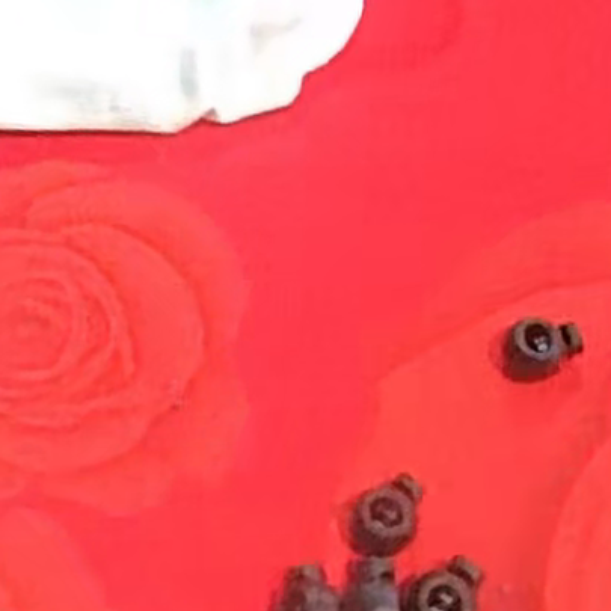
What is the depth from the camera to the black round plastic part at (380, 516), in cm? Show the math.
Edges: (390, 478), (390, 557)
Physical span across the line of sight: about 1.8 cm
Apparent span = 557 - 478 = 79 px
Focal length: about 1170 px
Distance from the camera = focal length * physical span / apparent span = 1170 * 1.8 / 79 = 26.7 cm
